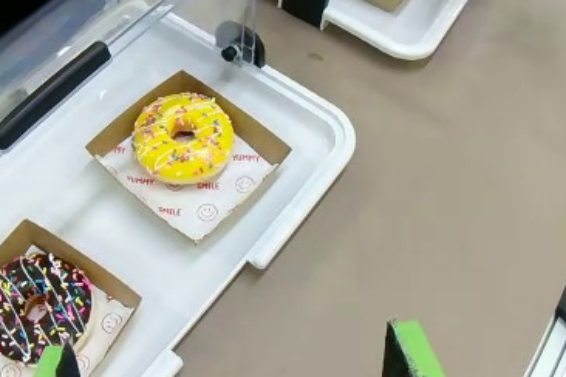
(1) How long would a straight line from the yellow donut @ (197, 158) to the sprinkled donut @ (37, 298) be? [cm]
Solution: 18.2 cm.
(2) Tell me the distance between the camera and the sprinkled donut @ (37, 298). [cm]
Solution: 42.1 cm.
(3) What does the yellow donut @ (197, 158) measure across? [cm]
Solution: 9.0 cm.
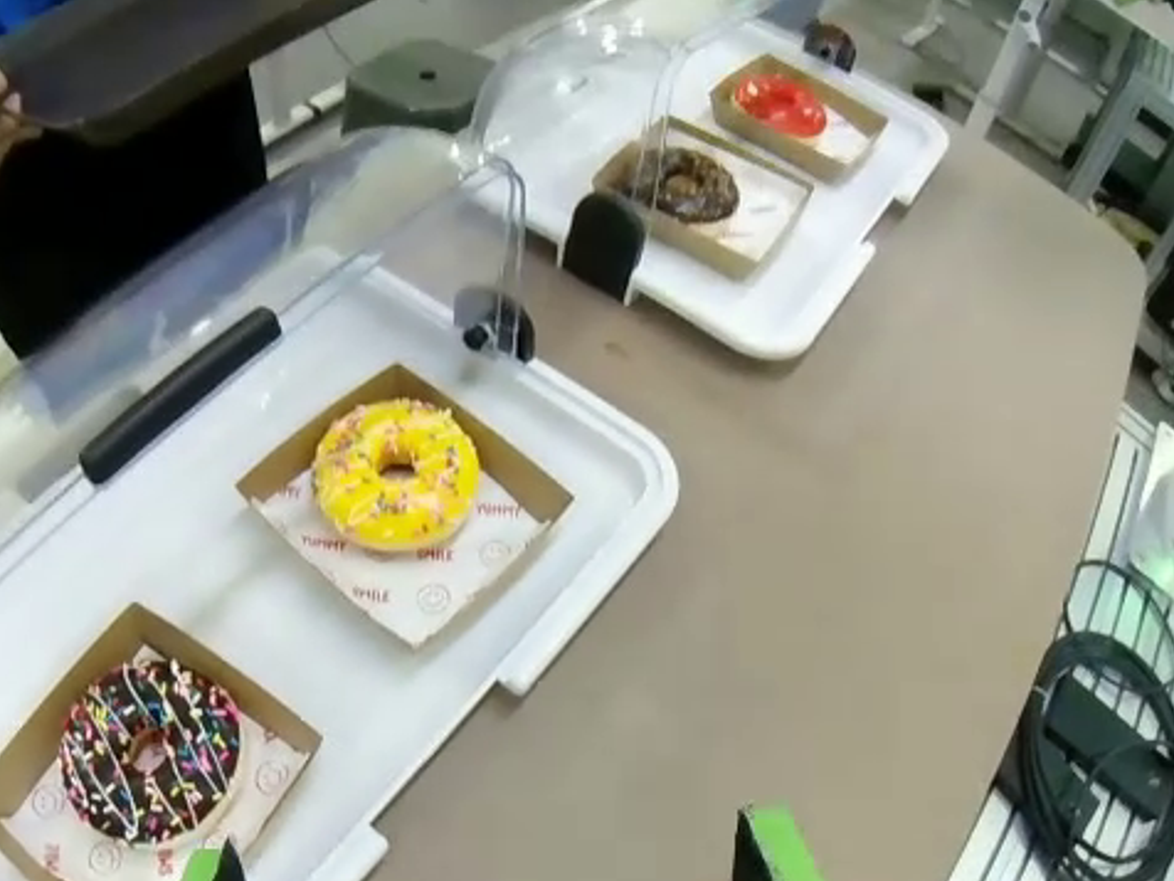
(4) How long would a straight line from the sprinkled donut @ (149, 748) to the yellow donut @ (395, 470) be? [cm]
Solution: 21.2 cm.
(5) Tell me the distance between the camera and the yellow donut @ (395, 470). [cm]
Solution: 51.2 cm.
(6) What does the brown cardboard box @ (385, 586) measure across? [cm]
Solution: 14.3 cm.
